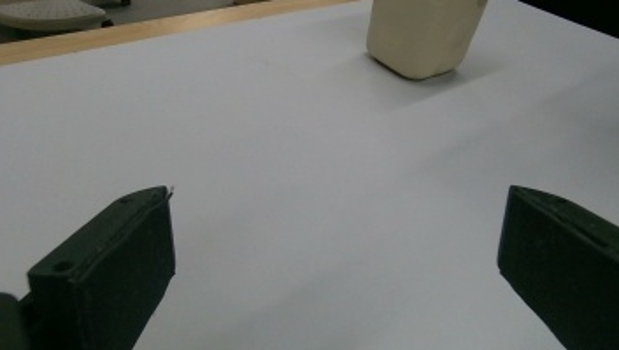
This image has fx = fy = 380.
Out of pixel (39, 172) and pixel (507, 30), closest to the camera is pixel (39, 172).
The distance from the camera to pixel (519, 205) is 3 in.
Seen from the camera, pixel (209, 308) lies further off than pixel (123, 335) by about 4 in.
A straight line from pixel (123, 335) to pixel (507, 30) would be 22 in long.
A string stretched from pixel (402, 200) to pixel (414, 233) would measure 1 in.
Looking through the camera, pixel (402, 200) is about 10 in away.
